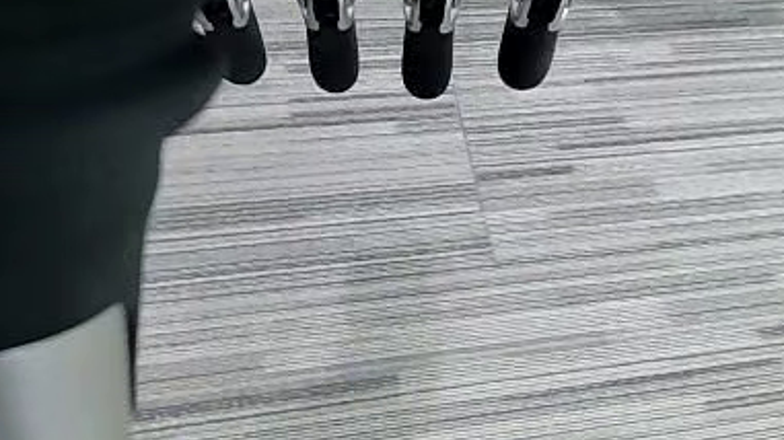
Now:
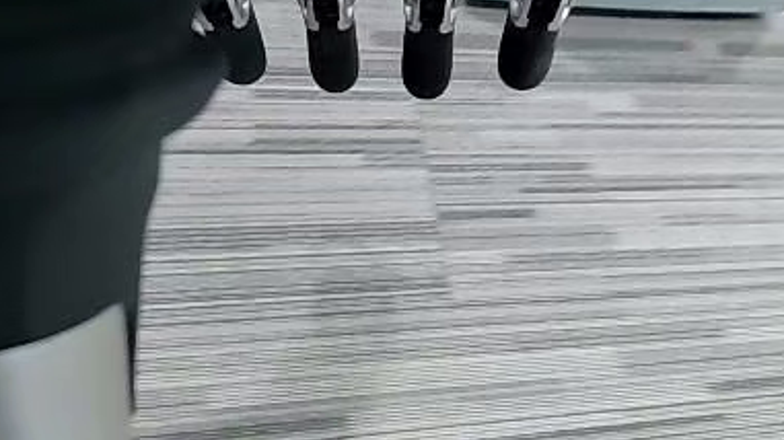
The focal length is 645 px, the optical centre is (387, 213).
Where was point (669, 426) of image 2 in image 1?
[720, 372]
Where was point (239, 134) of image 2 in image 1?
[275, 109]
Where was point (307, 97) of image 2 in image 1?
hidden
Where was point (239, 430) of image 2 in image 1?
[295, 392]
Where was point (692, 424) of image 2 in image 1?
[744, 369]
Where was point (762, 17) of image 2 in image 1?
out of view
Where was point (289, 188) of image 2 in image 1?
[327, 158]
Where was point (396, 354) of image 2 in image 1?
[442, 313]
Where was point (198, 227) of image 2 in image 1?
[243, 201]
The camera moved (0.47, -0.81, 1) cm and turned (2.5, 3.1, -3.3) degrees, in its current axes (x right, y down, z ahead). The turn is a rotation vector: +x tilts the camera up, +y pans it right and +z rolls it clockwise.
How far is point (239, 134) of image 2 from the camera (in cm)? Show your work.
Same point in image 1: (275, 109)
Lens distortion: small
Corrected for the turn = (275, 109) rotated by (-2.5, -3.1, 3.3) degrees = (245, 129)
Shift in x = 245 - 239 = 6 px, too small to triangulate
Depth by eye ≈ 74.3 cm
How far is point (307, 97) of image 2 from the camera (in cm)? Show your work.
Same point in image 1: hidden, so can't triangulate
Depth by eye ≈ 78.6 cm
